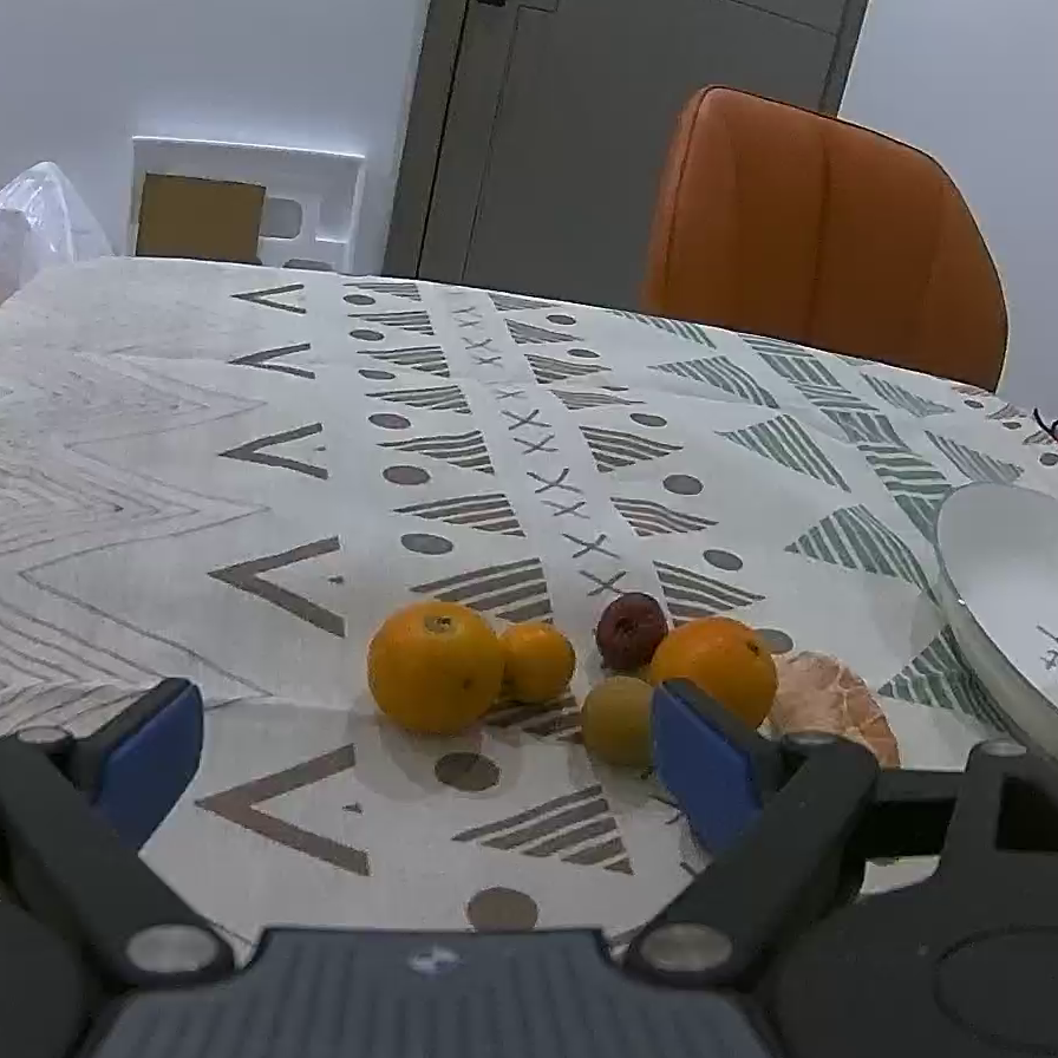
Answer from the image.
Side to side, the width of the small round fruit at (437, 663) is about 3.8 cm.
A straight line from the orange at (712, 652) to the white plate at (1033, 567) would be 24.1 cm long.
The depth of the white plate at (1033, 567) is 35.8 cm.
